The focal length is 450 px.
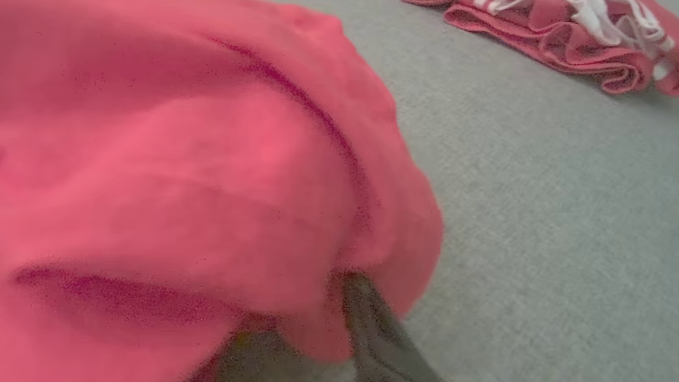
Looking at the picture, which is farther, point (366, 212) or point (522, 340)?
point (522, 340)

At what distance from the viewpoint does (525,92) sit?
27.7 centimetres

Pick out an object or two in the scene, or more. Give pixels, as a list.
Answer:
- garment [0, 176]

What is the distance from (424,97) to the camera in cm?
24.2

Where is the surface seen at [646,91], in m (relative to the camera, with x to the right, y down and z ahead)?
(0.197, -0.063, 0.328)

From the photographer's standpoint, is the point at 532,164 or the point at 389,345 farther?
the point at 532,164

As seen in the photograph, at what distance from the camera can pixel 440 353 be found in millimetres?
137

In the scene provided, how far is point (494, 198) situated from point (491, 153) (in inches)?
1.23

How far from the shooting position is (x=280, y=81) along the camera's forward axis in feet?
0.288

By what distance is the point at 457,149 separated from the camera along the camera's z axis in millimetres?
216

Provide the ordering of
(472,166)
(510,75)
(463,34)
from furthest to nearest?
1. (463,34)
2. (510,75)
3. (472,166)

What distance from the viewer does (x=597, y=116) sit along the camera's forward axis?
0.280m

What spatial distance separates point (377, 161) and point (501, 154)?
5.70 inches

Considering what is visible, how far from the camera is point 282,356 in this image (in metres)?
0.120

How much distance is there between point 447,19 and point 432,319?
243mm

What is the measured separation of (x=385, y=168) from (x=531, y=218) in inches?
4.83

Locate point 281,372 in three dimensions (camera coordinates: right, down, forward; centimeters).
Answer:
(-1.5, 5.0, 11.7)

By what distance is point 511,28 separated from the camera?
0.318 meters
